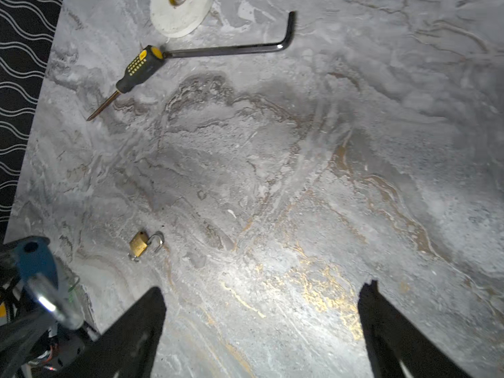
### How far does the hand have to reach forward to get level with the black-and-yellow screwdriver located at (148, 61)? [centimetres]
Close to 29.7 centimetres.

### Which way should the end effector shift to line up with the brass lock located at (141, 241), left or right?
Left for the brass lock located at (141, 241).

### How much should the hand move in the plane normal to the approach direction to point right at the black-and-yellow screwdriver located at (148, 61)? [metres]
It's 0.158 metres to the left and 0.074 metres up in the gripper's frame.

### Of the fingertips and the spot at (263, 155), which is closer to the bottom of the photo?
The fingertips are closer to the bottom edge than the spot at (263, 155).

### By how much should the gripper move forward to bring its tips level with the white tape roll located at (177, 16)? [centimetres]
About 32.9 centimetres.

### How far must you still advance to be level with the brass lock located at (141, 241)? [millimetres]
Still 183 millimetres.

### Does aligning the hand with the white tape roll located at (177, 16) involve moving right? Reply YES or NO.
NO

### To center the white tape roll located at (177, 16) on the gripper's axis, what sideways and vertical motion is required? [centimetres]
Aligning the claw with the white tape roll located at (177, 16) in gripper coordinates takes 11.8 centimetres to the left and 12.8 centimetres up.

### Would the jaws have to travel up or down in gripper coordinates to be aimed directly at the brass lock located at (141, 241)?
To aim directly at the brass lock located at (141, 241), the end effector must shift, in its own frame, down.

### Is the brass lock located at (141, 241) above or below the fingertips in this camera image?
The brass lock located at (141, 241) appears above the fingertips in the camera image.

